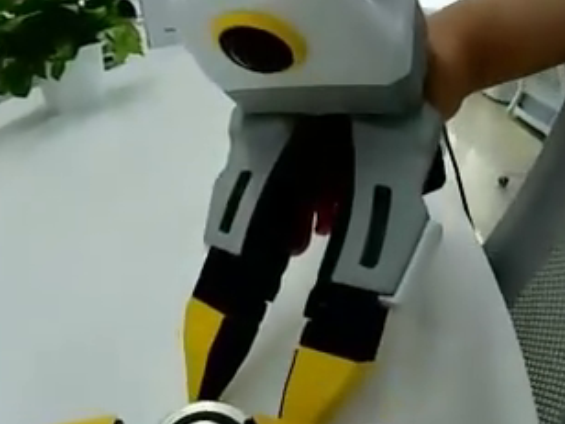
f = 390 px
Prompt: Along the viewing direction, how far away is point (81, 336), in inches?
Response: 7.1 inches

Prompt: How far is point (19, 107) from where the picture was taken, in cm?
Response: 85.3 centimetres

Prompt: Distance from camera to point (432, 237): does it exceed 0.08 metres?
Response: yes

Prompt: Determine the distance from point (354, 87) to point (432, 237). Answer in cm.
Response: 5.2 centimetres

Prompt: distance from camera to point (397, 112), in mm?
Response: 126 millimetres

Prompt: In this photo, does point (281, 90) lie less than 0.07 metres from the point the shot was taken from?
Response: no

